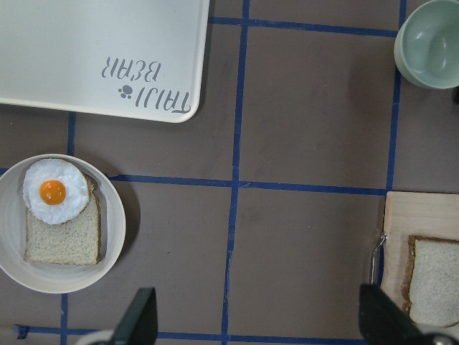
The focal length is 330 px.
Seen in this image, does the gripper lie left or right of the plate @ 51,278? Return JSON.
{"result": "right"}
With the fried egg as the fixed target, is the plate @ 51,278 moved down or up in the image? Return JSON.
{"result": "up"}
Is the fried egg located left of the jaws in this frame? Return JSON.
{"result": true}
